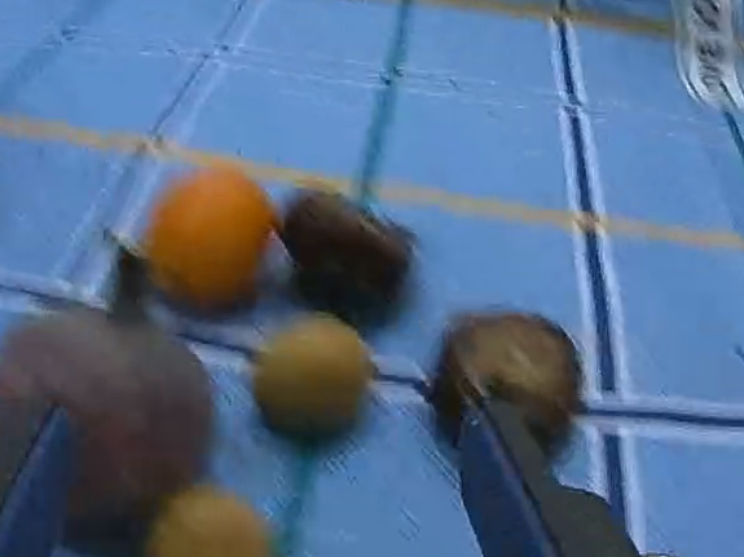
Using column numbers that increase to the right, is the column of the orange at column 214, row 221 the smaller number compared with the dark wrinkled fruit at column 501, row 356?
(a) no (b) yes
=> b
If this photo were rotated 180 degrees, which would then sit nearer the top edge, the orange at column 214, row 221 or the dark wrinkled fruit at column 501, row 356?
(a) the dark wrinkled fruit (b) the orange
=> a
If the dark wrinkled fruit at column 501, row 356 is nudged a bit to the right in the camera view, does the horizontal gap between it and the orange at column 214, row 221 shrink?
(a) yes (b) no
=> b
